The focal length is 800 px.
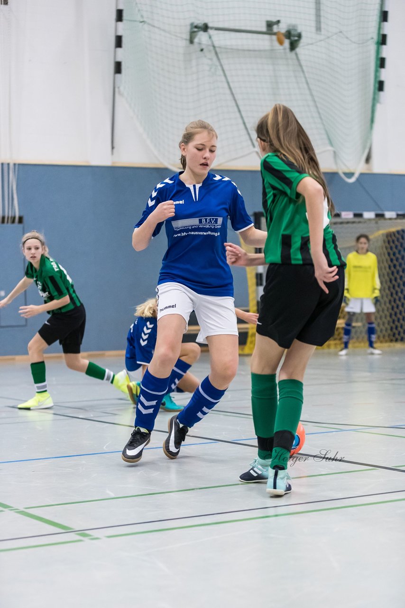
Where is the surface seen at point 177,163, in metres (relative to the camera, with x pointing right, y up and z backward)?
(-0.41, 2.26, -12.88)

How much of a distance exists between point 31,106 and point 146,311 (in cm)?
721

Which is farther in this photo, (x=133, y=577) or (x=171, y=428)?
(x=171, y=428)

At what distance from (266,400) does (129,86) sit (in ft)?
32.7

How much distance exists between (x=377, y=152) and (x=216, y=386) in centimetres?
1174

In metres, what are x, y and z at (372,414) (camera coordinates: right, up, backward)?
(1.13, -0.73, -5.32)

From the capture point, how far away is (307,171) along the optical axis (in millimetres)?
3029

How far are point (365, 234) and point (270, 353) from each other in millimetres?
9272

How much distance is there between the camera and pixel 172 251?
12.5 ft

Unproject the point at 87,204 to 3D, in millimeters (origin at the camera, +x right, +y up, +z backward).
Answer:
(-1797, 1560, -12531)

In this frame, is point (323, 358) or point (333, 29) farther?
point (333, 29)

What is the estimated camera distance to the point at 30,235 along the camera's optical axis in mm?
6207

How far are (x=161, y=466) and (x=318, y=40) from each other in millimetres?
11151

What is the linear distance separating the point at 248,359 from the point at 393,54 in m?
7.14

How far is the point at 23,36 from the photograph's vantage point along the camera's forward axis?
470 inches

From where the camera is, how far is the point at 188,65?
1284 centimetres

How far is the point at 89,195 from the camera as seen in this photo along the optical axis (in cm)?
1253

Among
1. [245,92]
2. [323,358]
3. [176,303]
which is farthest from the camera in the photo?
[245,92]

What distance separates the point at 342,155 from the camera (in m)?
13.5

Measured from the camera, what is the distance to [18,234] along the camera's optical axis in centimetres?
1204

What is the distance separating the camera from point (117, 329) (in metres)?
12.8

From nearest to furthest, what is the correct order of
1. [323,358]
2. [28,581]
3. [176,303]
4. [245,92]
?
1. [28,581]
2. [176,303]
3. [323,358]
4. [245,92]

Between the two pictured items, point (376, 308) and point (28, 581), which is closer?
point (28, 581)
